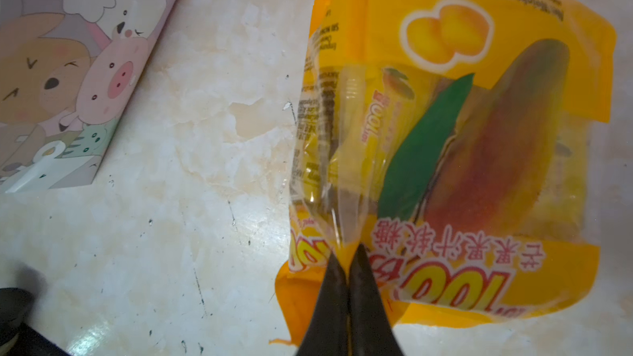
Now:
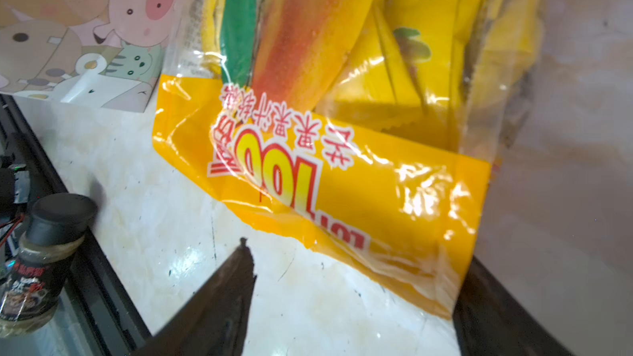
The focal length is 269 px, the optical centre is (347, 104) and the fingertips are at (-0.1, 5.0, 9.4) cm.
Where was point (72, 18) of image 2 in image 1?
[42, 115]
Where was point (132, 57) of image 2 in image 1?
[89, 136]
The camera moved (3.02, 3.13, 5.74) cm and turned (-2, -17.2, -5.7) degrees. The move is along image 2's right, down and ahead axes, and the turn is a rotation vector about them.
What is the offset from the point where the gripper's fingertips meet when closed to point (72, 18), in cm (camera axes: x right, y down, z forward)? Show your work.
Same point in image 1: (42, 115)
Lens distortion: small
With the camera's turn undone = (42, 115) rotated by (2, 17.2, 5.7) degrees = (183, 84)
Parallax in x = 183 − 72 = 111 px
Pixels from centre = 183 − 347 = -164 px
Depth = (focal length × move right − pixels from centre × move ahead) / parallax = (269 × 3.02 − (-164) × 5.74) / 111 = (812.38 − (-941.36)) / 111 = 1753.74 / 111 = 15.8 cm
Right of the camera ≈ -16.2 cm
Down from the camera ≈ -4.7 cm
Offset = (right, down, depth) − fingertips = (-16.2, -4.7, 15.8) − (-0.1, 5.0, 9.4) = (-16.1, -9.7, 6.4) cm
Between the fingers? no
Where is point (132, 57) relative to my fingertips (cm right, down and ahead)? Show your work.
Same point in image 1: (89, 136)
Lens distortion: small
With the camera's turn undone = (89, 136) rotated by (2, 17.2, 5.7) degrees = (211, 104)
Parallax in x = 211 − 132 = 79 px
Pixels from centre = 211 − 347 = -136 px
Depth = (focal length × move right − pixels from centre × move ahead) / parallax = (269 × 3.02 − (-136) × 5.74) / 79 = (812.38 − (-780.64)) / 79 = 1593.02 / 79 = 20.2 cm
Right of the camera ≈ -16.2 cm
Down from the camera ≈ -3.3 cm
Offset = (right, down, depth) − fingertips = (-16.2, -3.3, 20.2) − (-0.1, 5.0, 9.4) = (-16.1, -8.3, 10.8) cm
Between the fingers? no
